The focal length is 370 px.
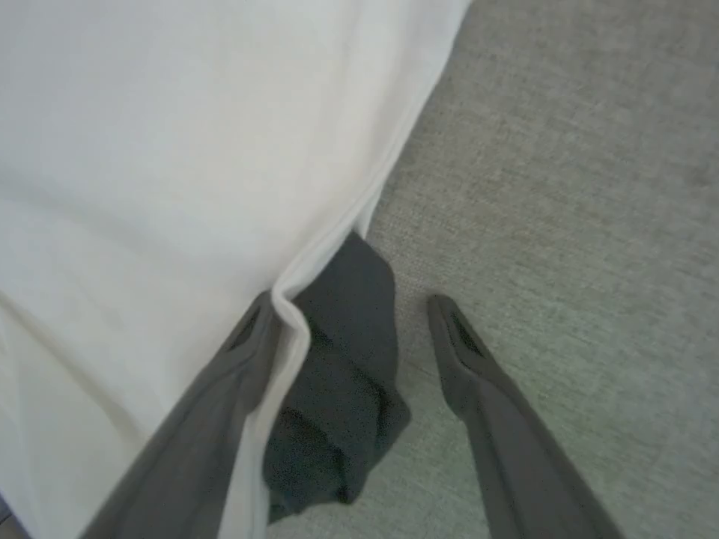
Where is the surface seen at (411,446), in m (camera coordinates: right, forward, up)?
(0.014, 0.102, -0.048)

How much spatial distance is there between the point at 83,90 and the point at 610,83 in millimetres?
148

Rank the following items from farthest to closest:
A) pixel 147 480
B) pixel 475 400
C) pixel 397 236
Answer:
pixel 397 236 → pixel 475 400 → pixel 147 480

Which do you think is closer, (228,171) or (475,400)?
(475,400)

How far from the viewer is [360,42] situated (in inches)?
3.81

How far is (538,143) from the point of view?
0.089m

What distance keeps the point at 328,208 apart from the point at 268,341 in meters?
0.040

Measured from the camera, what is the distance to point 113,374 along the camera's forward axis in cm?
11.3

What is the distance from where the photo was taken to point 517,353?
94 millimetres

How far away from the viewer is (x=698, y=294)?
87mm

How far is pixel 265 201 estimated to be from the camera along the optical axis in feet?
0.348

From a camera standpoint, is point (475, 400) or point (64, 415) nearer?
point (475, 400)

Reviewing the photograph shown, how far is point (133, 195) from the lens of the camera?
11.0 cm

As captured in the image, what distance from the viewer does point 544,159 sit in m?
0.089

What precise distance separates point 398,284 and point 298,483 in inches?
2.46

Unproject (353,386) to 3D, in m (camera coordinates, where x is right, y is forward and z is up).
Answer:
(-0.002, 0.101, -0.032)

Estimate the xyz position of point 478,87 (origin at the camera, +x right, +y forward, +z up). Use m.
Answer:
(0.029, 0.091, 0.044)

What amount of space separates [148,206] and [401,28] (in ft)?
0.290

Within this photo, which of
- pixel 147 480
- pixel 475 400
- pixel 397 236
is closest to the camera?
pixel 147 480

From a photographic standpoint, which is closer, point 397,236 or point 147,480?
point 147,480

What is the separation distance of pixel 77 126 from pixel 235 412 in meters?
0.106

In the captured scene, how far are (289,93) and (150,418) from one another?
0.108 m

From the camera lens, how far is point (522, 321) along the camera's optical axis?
0.093m
